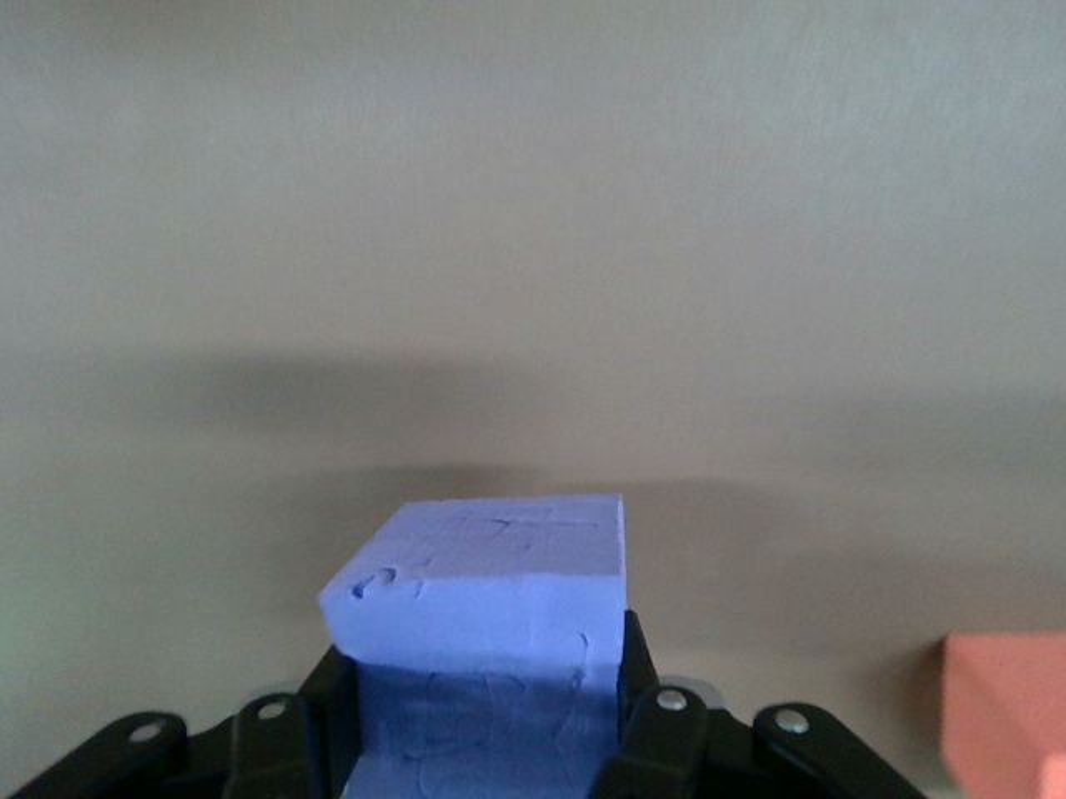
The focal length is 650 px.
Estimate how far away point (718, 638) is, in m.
0.260
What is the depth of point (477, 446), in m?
0.252
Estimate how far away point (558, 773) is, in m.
0.126
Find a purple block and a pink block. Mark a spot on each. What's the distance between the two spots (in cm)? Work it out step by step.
Purple block: pixel (478, 611), depth ≈ 12.2 cm
Pink block: pixel (1005, 681), depth ≈ 22.3 cm
Offset in the image plane ≈ 18.4 cm
Depth offset = 22.3 − 12.2 = 10.1 cm
Distance = √(offset in the image plane² + depth offset²) = √(18.4² + 10.1²) = 21.0 cm
